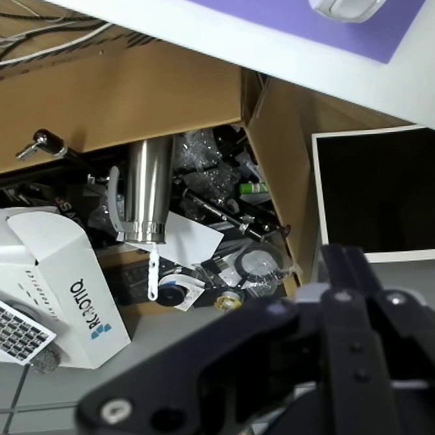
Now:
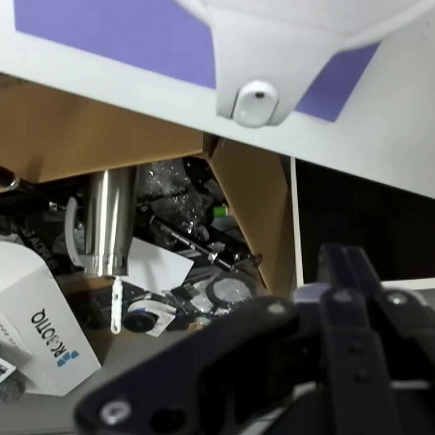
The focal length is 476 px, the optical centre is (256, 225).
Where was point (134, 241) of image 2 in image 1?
[170, 212]
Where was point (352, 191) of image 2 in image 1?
[373, 169]
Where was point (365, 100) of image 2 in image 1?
[417, 42]
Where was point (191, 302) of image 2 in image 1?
[220, 276]
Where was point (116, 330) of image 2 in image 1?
[153, 296]
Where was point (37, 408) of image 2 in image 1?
[70, 381]
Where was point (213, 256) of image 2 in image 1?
[245, 226]
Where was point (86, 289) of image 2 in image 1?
[119, 264]
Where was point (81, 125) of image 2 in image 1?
[121, 99]
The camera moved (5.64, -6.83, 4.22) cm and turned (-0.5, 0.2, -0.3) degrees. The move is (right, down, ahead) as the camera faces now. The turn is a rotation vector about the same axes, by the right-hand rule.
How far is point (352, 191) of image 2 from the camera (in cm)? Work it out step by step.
Same point in image 1: (373, 169)
Lens distortion: small
Without the rotation = (373, 169) rotated by (0.5, -0.2, 0.3) degrees = (372, 165)
Parallax in y = 165 - 191 = -26 px
Pixels from centre = 165 - 225 = -60 px
Depth = (focal length × move down - pixels from centre × move ahead) / parallax = (476 × (-6.83) - (-60) × 4.22) / (-26) = (-3251.08 - (-253.2)) / (-26) = -2997.88 / (-26) = 115.3 cm
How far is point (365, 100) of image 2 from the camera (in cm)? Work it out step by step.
Same point in image 1: (417, 42)
Lens distortion: small
Without the rotation = (417, 42) rotated by (0.5, -0.2, 0.3) degrees = (417, 38)
Parallax in y = 38 - 100 = -62 px
Pixels from centre = 38 - 225 = -187 px
Depth = (focal length × move down - pixels from centre × move ahead) / parallax = (476 × (-6.83) - (-187) × 4.22) / (-62) = (-3251.08 - (-789.14)) / (-62) = -2461.94 / (-62) = 39.7 cm
